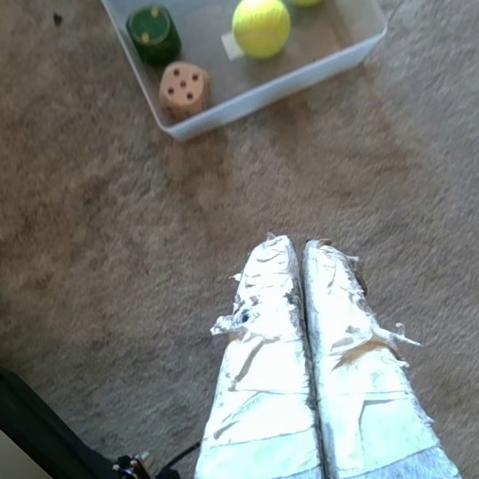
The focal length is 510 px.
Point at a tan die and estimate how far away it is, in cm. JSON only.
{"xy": [183, 88], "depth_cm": 55.4}
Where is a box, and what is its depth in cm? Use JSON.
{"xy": [301, 74], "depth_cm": 54.7}
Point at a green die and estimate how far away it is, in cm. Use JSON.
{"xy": [153, 35], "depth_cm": 55.3}
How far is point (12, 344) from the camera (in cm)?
59.8
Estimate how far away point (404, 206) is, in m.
0.602
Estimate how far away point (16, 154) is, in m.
0.606
